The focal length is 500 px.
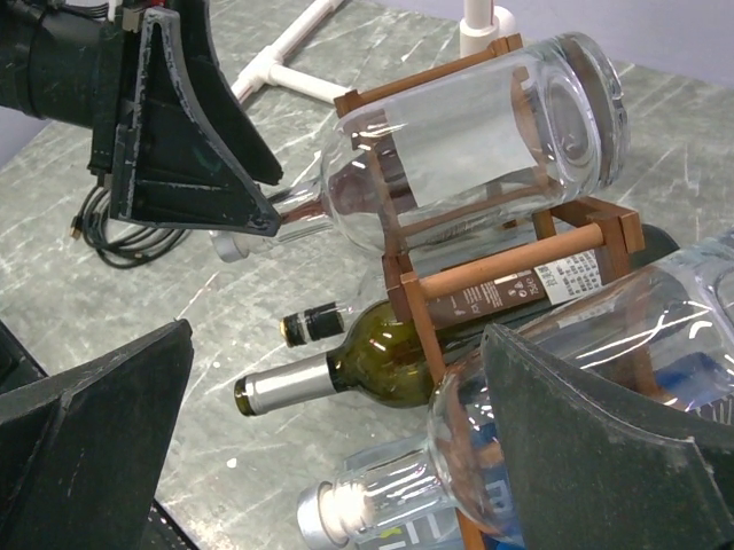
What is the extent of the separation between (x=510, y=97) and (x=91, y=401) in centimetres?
24.4

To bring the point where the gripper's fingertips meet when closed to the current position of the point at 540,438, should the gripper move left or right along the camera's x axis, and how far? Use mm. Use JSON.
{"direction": "right", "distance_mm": 45}

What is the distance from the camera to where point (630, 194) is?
522 mm

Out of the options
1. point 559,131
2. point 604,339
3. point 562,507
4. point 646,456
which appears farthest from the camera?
point 559,131

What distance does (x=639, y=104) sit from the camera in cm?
57.2

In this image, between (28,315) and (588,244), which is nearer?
(588,244)

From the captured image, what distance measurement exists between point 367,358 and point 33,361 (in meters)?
0.493

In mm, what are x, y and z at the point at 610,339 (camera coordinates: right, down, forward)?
(102, 27, 211)

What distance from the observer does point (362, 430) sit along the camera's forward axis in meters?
0.465

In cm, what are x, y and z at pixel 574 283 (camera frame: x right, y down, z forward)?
(12.0, 0.5, 29.1)

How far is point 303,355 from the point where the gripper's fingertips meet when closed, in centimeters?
37.6

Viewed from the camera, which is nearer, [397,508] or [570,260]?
[397,508]

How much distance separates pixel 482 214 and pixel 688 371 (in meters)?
0.130

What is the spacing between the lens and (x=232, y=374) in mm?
524

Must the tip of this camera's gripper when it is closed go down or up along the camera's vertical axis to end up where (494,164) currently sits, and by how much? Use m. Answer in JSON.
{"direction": "up", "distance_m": 0.077}

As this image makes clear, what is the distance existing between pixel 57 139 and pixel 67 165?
0.256ft

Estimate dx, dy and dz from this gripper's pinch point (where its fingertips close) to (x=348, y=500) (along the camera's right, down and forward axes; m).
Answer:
(0.001, 0.093, 0.095)

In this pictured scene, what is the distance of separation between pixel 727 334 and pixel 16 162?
0.965 metres

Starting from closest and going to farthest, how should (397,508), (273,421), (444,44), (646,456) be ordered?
(646,456) < (397,508) < (273,421) < (444,44)

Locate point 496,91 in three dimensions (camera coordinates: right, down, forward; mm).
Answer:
(69, -98, 266)

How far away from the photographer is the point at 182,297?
58.7 centimetres

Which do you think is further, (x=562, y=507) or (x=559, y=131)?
(x=559, y=131)

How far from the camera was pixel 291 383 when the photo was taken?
1.079 feet

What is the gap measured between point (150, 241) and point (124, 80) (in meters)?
0.443

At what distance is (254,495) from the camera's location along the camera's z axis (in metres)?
0.458

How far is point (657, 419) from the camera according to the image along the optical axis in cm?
7.7

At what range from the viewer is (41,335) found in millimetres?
609
